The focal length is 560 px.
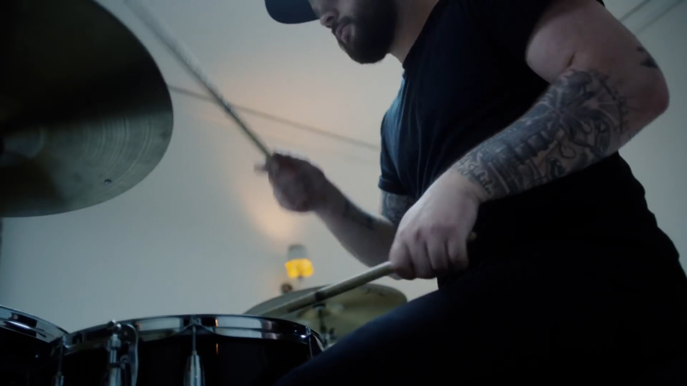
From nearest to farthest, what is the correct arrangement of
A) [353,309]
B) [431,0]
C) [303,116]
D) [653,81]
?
1. [653,81]
2. [431,0]
3. [353,309]
4. [303,116]

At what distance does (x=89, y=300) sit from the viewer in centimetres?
167

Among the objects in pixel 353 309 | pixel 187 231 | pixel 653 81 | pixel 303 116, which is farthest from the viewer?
pixel 303 116

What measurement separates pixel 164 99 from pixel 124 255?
943 mm

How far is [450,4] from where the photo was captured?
0.83 metres

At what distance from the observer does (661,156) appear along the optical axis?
212cm

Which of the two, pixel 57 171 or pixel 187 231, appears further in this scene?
pixel 187 231

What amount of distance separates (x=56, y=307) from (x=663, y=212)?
2.08 m

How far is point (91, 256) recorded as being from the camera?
1735 mm

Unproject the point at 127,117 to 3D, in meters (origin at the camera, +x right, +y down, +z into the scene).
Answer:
(-0.40, -0.14, 1.05)

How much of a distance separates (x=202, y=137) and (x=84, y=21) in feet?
4.17

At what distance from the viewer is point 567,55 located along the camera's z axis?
627 mm

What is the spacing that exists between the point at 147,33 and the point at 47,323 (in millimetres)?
1249

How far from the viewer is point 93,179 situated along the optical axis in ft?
3.71

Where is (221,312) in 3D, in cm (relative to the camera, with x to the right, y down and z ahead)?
(-40, 40, 186)

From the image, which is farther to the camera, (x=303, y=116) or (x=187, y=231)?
(x=303, y=116)

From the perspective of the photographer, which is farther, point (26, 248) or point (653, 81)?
point (26, 248)

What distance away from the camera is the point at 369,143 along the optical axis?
2594mm

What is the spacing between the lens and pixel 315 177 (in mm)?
1066

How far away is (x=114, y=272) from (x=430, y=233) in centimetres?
146

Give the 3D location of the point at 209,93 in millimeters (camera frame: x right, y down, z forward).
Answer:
(-246, -184, 1032)

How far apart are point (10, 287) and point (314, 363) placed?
4.43 feet

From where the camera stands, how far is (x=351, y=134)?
8.29ft
